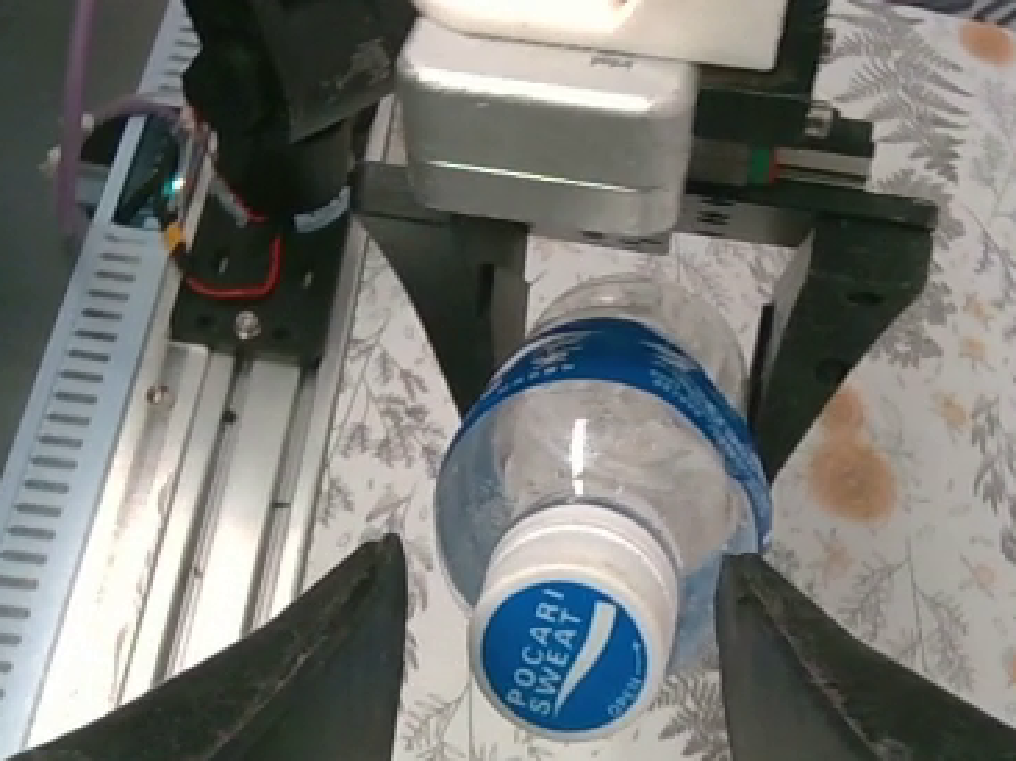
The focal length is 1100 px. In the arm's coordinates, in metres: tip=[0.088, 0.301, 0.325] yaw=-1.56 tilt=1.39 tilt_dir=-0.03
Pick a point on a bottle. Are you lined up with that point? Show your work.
Bottle: pixel (614, 426)
Going straight down, the gripper lands at: (553, 589)
Error right in the picture ≈ 0.013 m
Error up in the picture ≈ 0.037 m
Picture right, in the arm's axes = (cos(yaw), sin(yaw)) = (cos(-1.56), sin(-1.56)) = (0.011, -1.000)
Picture up, in the arm's axes = (-sin(yaw), cos(yaw)) = (1.000, 0.011)
Move = error right × picture right + error up × picture up = 0.013 × (0.011, -1.000) + 0.037 × (1.000, 0.011) = (0.037, -0.013) m
Goal = tip + move = (0.088, 0.301) + (0.037, -0.013) = (0.125, 0.288) m
Distance to move = √(0.037² + (-0.013)²) = 0.039 m
Lined up (within 0.02 m)? 0.039 ≥ 0.02, so no
